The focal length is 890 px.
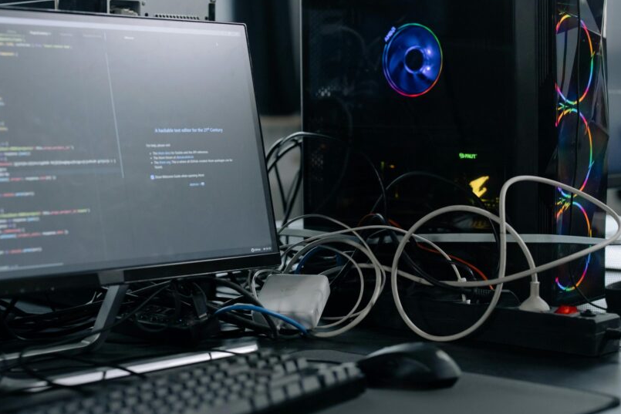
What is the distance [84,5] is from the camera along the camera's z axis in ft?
4.01

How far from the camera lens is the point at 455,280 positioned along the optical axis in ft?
3.63

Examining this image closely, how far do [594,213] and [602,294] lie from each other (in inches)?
4.5

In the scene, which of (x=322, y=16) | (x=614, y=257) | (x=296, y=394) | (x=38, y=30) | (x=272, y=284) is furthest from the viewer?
(x=614, y=257)

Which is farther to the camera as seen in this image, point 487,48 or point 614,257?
point 614,257

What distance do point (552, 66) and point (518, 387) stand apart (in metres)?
0.45

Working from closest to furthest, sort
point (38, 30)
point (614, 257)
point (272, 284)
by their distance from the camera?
point (38, 30)
point (272, 284)
point (614, 257)

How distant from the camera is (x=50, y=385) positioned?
0.80 m

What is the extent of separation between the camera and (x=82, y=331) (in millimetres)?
989

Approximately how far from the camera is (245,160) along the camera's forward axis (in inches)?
39.7

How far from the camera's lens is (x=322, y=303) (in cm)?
105

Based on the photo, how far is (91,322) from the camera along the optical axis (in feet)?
3.40

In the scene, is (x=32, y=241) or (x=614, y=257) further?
(x=614, y=257)

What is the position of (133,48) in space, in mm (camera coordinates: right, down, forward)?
(-190, -170, 951)

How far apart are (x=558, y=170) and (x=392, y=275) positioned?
25cm

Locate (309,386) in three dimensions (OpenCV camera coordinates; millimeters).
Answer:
(-1, 148, 735)

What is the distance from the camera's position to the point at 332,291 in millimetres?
1116

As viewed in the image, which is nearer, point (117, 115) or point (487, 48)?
point (117, 115)

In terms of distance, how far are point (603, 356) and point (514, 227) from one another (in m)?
0.22

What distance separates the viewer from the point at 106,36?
0.93 meters

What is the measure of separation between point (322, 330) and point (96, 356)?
0.28 metres

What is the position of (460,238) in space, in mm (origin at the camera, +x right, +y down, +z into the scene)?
(191, 40, 1130)

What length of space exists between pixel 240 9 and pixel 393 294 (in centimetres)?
273
